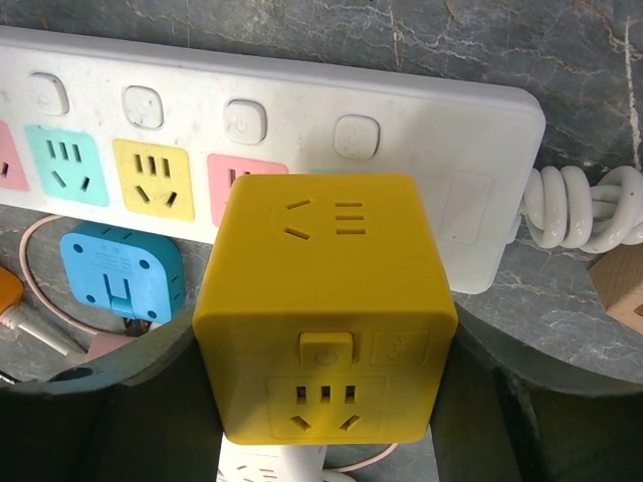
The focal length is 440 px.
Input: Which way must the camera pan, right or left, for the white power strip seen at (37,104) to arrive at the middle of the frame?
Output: left
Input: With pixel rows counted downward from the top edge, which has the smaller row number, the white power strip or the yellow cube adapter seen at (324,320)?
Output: the white power strip
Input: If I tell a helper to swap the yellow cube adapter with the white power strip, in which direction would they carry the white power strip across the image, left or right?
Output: right
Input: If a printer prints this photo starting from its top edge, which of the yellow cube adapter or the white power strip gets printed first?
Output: the white power strip
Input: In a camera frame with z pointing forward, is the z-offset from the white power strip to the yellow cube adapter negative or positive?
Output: negative
